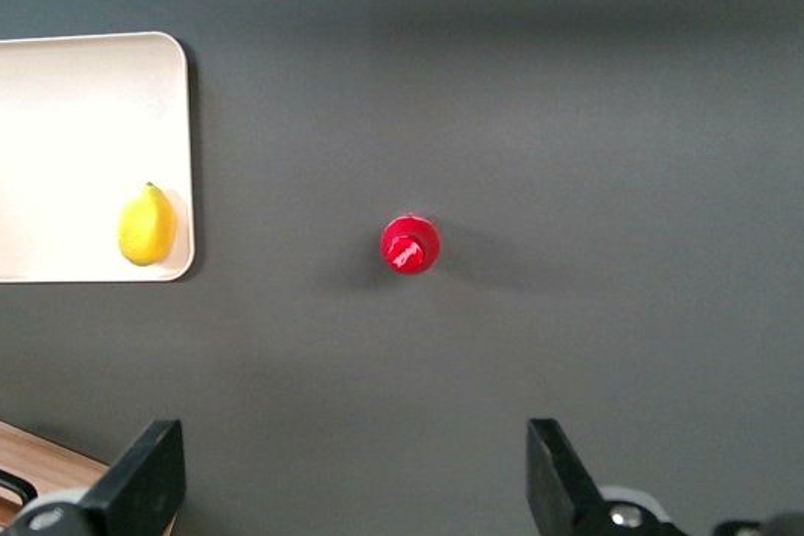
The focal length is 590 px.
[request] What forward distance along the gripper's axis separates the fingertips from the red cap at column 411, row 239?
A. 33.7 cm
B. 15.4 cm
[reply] A
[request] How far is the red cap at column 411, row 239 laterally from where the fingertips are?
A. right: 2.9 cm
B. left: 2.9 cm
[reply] A
